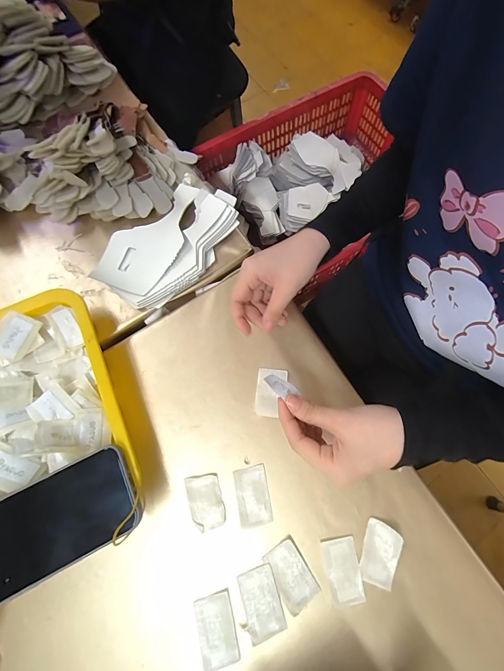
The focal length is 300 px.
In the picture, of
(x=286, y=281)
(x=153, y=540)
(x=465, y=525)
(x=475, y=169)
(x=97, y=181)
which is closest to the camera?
(x=475, y=169)

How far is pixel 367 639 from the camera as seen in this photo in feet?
1.006

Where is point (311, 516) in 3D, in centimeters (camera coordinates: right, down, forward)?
(6.7, 18.8, 33.5)

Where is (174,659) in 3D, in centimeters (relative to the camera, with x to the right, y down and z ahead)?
(-6.8, 29.3, 31.2)

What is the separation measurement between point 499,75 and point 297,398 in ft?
0.903

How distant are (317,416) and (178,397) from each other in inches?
6.93

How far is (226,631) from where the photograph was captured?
1.030 ft

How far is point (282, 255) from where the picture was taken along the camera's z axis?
12.07 inches

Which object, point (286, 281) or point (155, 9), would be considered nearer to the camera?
point (286, 281)

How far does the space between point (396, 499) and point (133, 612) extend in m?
0.284

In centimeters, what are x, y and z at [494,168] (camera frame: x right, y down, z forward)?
(17.9, -12.4, 19.5)

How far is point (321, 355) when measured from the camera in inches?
14.75

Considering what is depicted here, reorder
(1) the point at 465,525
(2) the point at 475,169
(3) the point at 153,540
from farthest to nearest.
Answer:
1. (1) the point at 465,525
2. (3) the point at 153,540
3. (2) the point at 475,169

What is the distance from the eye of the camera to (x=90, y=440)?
0.338m

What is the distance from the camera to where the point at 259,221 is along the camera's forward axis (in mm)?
771

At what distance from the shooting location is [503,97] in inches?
6.54

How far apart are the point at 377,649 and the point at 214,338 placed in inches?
13.54

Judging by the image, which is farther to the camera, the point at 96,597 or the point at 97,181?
the point at 97,181

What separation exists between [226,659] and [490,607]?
258 mm

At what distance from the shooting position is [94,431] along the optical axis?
1.122 feet

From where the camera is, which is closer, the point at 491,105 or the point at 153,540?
the point at 491,105

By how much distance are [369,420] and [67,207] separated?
0.438m

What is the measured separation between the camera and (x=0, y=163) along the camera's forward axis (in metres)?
0.404
